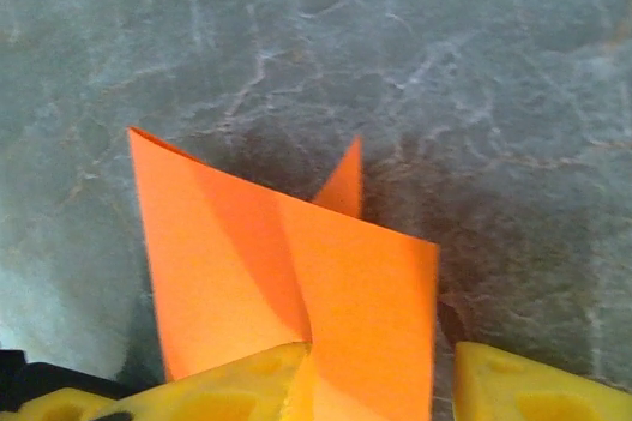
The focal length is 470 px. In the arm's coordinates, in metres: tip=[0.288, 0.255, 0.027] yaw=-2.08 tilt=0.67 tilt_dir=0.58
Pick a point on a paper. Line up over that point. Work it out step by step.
Paper: at (292, 270)
Spot straight below the gripper: (399, 353)
Error right in the image ≈ -0.024 m
Error up in the image ≈ 0.015 m
Image right, in the arm's axes = (cos(yaw), sin(yaw)) = (cos(-2.08), sin(-2.08)) = (-0.487, -0.873)
Image up, in the arm's axes = (-sin(yaw), cos(yaw)) = (0.873, -0.487)
Move = error right × image right + error up × image up = -0.024 × (-0.487, -0.873) + 0.015 × (0.873, -0.487) = (0.025, 0.014) m
Goal = tip + move = (0.288, 0.255) + (0.025, 0.014) = (0.313, 0.269) m
Distance to move = √(0.025² + 0.014²) = 0.029 m
Lined up already (within 0.02 m)? 0.029 ≥ 0.02, so no
